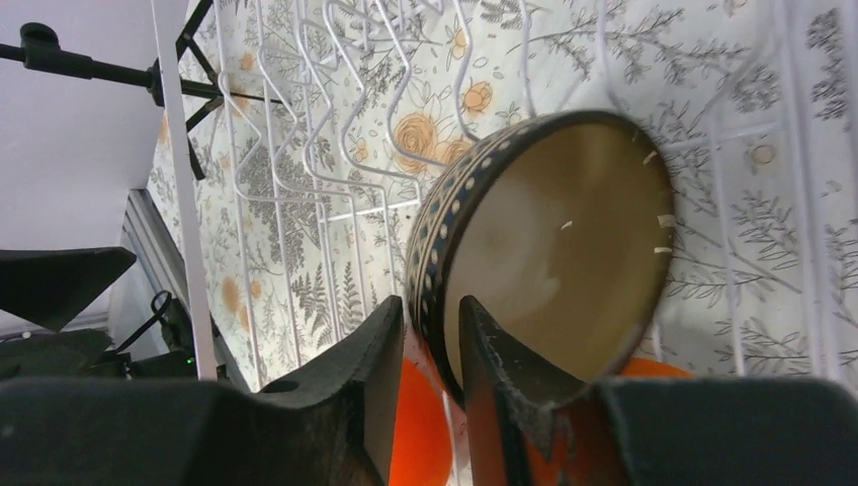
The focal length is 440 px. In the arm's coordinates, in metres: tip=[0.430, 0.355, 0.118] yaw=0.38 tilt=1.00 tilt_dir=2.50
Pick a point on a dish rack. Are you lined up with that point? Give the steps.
Dish rack: pixel (341, 30)
Where the gripper would land if lowered straight down: (430, 301)
Offset right in the picture: about -0.176 m
Offset up in the picture: about 0.171 m
Picture right, in the arm's axes = (cos(yaw), sin(yaw)) = (cos(0.38), sin(0.38)) = (0.929, 0.371)
Picture up, in the arm's axes = (-sin(yaw), cos(yaw)) = (-0.371, 0.929)
Move = offset right * picture right + offset up * picture up = -0.176 * (0.929, 0.371) + 0.171 * (-0.371, 0.929) = (-0.227, 0.094) m
New position = tip + move = (0.430, 0.355) + (-0.227, 0.094) = (0.203, 0.449) m
Length of the move = sqrt((-0.227)^2 + 0.094^2) = 0.246 m
Lined up (within 0.02 m)? 0.246 >= 0.02, so no
